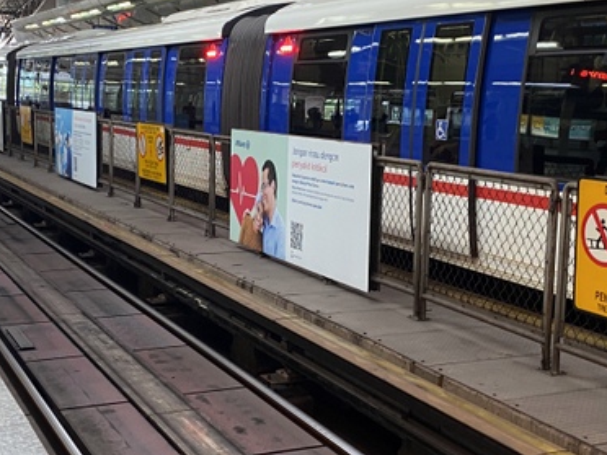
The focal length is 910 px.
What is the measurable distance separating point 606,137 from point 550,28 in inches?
38.4

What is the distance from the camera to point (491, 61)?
7.09m

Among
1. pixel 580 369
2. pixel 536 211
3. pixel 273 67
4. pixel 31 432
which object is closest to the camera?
pixel 31 432

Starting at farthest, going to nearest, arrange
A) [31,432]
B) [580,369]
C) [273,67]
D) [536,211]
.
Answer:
[273,67] > [536,211] > [580,369] > [31,432]

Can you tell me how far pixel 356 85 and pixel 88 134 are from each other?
6.38 m

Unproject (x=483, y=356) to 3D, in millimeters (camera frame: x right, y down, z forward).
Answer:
(1099, 787, 5601)

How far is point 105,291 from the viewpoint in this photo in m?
9.17

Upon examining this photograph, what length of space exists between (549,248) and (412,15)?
11.6 feet

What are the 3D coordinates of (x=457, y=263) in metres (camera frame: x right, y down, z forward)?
(1.17, 0.27, 6.97)

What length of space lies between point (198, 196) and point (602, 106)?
776 cm

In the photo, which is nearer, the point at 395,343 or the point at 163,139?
the point at 395,343

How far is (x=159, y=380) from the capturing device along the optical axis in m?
6.33

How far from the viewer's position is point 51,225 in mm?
13657

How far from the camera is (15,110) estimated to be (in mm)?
20319

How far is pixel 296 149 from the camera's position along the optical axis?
293 inches

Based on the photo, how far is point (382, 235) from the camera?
8.30 m

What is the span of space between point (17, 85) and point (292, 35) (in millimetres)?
15867

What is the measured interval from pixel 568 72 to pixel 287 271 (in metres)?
2.99

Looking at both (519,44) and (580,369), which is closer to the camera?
(580,369)

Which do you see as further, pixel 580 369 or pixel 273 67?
pixel 273 67

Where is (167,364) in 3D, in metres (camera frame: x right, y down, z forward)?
(-1.03, 1.03, 6.79)

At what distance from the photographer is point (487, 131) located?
280 inches

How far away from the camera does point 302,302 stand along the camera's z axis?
6.94m
